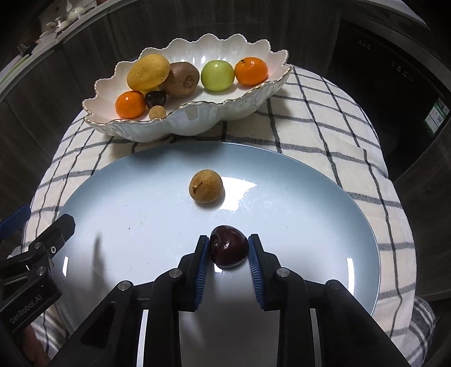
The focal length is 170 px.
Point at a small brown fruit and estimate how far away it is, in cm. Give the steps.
Position in the image: (206, 186)
Endpoints: (188, 190), (222, 182)
Apparent span = √((222 − 188)² + (190 − 182)²) = 35 px
Actual span ≈ 2.7 cm
Depth = focal length × actual span / apparent span = 170 × 2.7 / 35 = 13.1 cm
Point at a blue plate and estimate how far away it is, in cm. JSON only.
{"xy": [296, 203], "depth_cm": 14.1}
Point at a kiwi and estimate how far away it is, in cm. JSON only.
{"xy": [183, 79], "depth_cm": 18.5}
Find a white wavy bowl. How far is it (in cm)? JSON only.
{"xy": [197, 124], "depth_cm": 13.7}
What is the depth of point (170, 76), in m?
0.18
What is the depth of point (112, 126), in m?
0.12
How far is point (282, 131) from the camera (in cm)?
19.1
